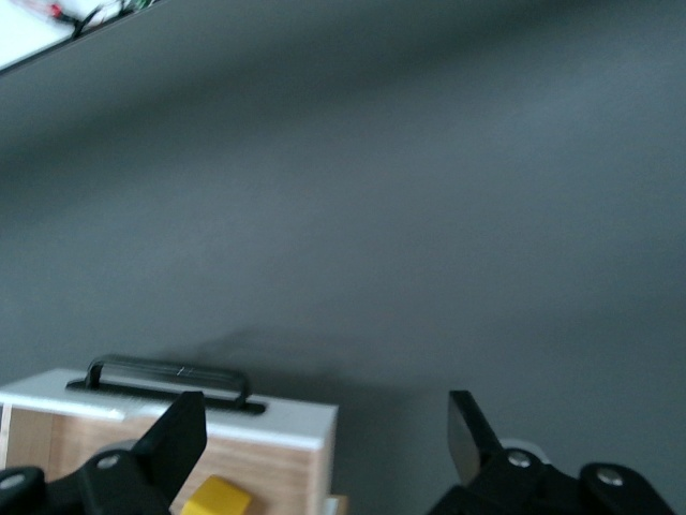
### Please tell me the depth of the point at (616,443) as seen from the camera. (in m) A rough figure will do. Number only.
0.48

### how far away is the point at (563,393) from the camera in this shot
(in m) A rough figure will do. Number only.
0.49

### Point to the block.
(220,498)

